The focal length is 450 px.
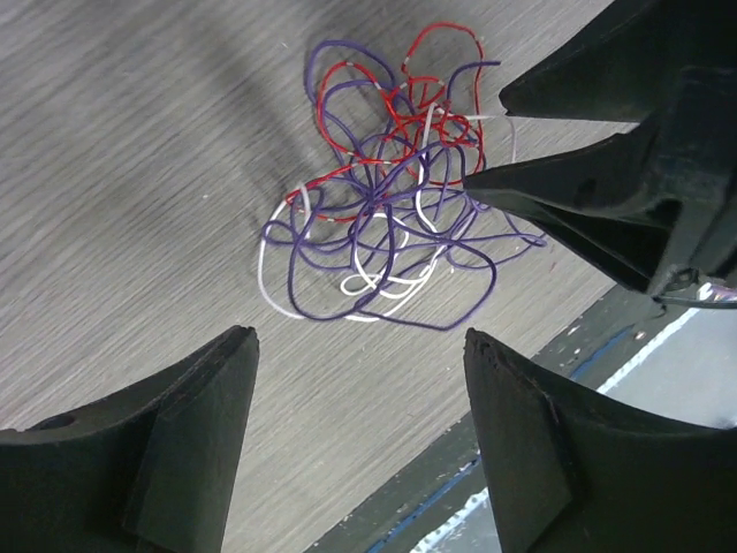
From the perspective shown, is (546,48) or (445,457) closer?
(546,48)

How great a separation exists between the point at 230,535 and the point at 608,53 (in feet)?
1.052

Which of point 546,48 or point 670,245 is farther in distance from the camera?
point 546,48

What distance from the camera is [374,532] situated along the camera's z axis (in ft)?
1.181

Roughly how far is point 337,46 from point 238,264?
0.335 ft

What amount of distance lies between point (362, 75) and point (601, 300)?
272mm

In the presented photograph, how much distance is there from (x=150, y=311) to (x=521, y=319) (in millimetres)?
240

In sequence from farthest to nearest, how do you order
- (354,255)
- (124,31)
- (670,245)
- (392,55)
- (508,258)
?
1. (508,258)
2. (354,255)
3. (392,55)
4. (124,31)
5. (670,245)

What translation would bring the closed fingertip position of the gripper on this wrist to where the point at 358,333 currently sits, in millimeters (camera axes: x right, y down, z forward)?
(-3, 13, 109)

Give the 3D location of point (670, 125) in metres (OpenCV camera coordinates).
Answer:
(0.052, -0.026, 0.077)

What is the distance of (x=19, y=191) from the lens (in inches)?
6.14

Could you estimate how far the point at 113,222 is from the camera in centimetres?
17.4

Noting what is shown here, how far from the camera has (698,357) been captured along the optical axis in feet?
1.644

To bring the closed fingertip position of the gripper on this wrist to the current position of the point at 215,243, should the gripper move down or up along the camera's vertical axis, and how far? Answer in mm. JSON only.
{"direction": "up", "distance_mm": 34}

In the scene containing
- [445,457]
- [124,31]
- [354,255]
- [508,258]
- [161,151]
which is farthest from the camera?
[445,457]

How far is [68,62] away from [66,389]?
134 mm

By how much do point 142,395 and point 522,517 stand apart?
0.262 feet

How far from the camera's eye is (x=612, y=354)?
0.403 metres

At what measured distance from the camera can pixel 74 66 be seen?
5.80 inches

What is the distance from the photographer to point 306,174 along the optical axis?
0.659 ft

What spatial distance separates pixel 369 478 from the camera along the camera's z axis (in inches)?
12.87

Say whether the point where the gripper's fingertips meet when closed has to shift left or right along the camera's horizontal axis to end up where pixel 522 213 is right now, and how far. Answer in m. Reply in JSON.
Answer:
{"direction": "right", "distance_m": 0.062}

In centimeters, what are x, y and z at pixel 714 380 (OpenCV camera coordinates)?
(42.6, 12.6, 55.2)

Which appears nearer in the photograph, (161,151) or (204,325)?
(161,151)

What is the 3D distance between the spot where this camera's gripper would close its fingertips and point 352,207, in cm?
8.6

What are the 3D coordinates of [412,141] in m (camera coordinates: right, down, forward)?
(0.021, -0.066, 0.216)

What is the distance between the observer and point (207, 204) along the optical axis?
0.187m
